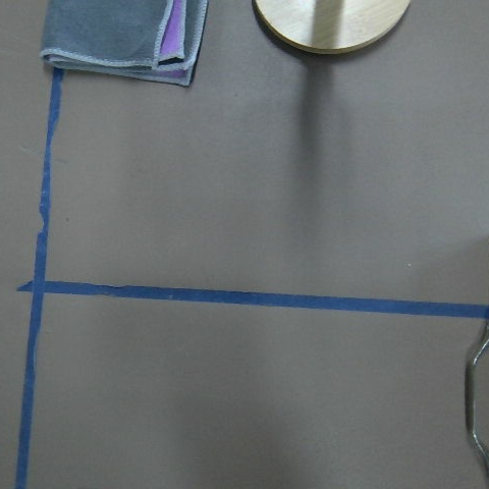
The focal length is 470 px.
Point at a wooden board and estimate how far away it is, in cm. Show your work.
Pixel: (317, 25)
Opposite edges: (269, 26), (392, 26)
Size in the image = 392 - 269 = 123 px
Physical size ~ 9.5 cm
Distance = focal length * physical size / size in the image = 470 * 9.5 / 123 = 36.3 cm
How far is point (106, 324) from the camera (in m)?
0.387
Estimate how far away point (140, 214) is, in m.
0.391
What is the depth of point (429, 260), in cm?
36.1
